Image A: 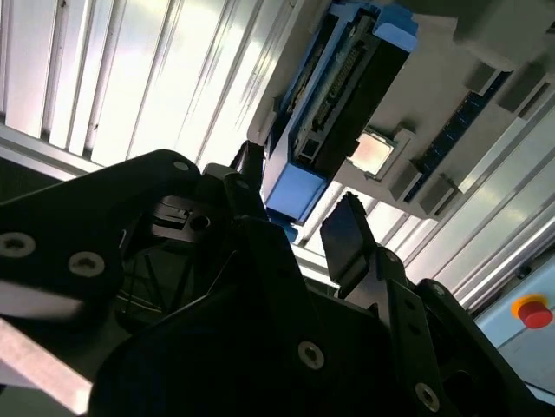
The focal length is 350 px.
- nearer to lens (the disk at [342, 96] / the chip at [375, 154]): the disk
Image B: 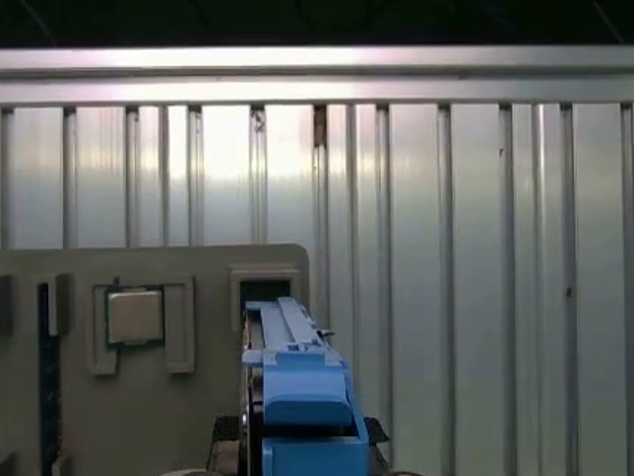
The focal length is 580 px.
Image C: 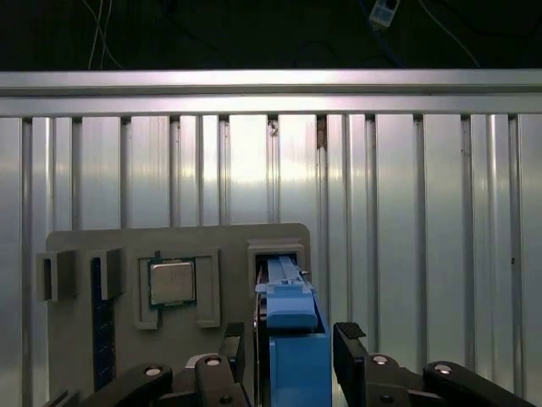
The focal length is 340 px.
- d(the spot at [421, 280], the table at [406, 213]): 0.056 meters
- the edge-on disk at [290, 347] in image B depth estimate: 0.151 meters
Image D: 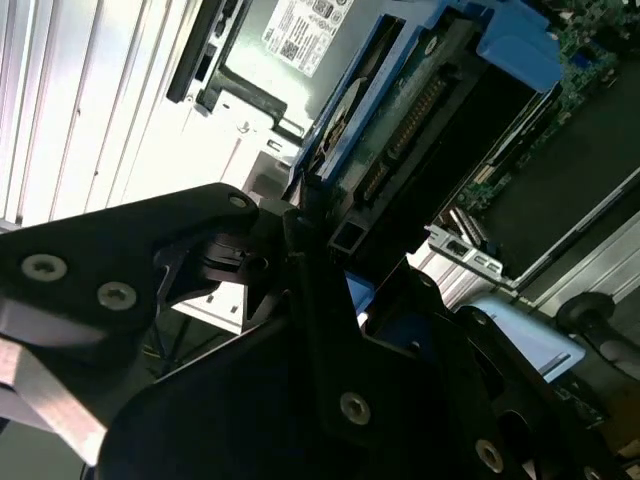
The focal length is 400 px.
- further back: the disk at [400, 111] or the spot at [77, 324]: the disk at [400, 111]
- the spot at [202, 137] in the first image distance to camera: 0.326 meters
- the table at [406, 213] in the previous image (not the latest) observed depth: 0.276 meters
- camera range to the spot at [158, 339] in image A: 0.062 meters
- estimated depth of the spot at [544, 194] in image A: 0.347 meters
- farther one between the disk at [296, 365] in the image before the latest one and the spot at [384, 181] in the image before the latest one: the spot at [384, 181] in the image before the latest one
